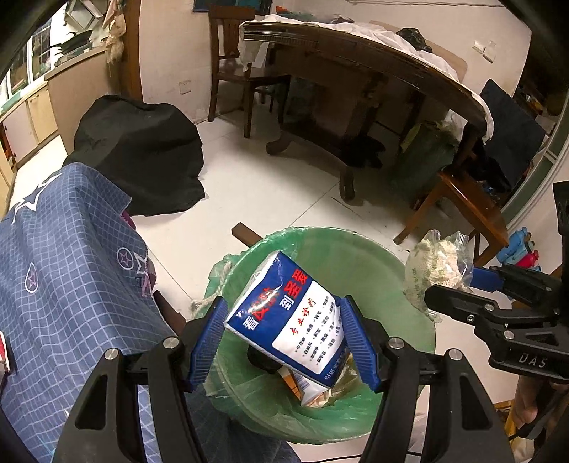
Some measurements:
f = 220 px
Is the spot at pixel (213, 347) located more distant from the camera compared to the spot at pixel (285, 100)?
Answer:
no
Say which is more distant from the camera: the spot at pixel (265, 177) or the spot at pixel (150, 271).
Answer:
the spot at pixel (265, 177)
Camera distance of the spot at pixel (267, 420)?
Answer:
130 millimeters
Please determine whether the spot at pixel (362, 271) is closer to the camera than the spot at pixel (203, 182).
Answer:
yes
